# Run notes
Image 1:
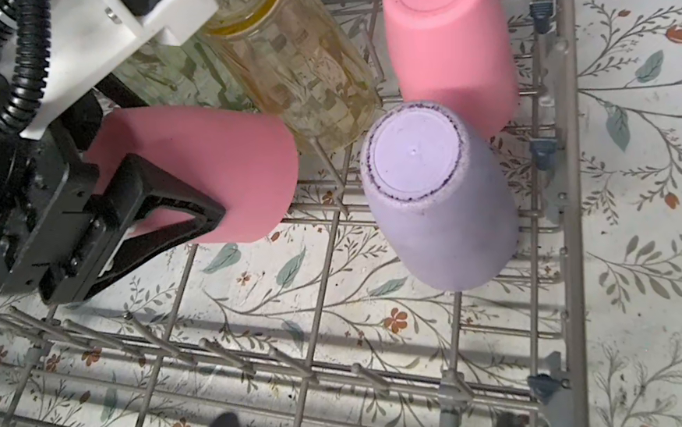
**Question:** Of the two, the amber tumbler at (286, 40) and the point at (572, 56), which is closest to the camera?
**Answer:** point at (572, 56)

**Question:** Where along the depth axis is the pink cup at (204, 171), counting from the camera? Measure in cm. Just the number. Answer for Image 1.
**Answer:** 27.5

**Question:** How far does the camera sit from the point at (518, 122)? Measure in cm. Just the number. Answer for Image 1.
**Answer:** 39.1

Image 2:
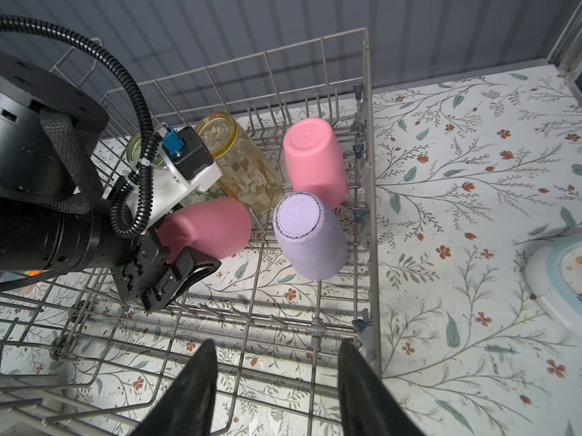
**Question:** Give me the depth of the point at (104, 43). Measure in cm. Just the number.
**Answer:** 51.2

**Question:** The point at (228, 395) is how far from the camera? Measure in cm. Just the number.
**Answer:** 31.0

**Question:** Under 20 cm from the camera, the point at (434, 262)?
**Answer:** No.

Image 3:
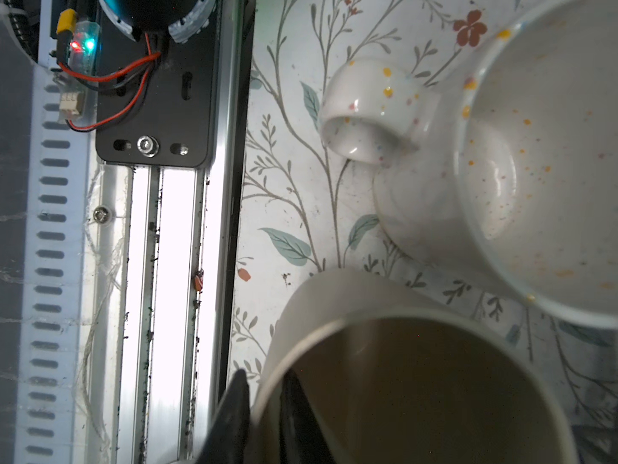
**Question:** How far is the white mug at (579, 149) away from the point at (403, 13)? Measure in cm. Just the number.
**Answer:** 11.2

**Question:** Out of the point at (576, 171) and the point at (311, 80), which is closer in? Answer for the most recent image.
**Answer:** point at (576, 171)

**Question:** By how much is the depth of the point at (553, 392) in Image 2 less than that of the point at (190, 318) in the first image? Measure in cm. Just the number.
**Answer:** 17.0

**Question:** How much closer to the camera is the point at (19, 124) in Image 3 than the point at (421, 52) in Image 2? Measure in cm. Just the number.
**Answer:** 32.0

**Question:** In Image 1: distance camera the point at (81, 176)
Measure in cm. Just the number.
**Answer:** 20.7

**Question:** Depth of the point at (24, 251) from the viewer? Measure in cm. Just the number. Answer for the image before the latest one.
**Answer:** 14.9

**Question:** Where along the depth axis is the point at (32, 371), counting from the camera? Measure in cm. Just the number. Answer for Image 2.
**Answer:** 39.5

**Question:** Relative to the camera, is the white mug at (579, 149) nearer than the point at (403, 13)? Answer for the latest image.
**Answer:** Yes.

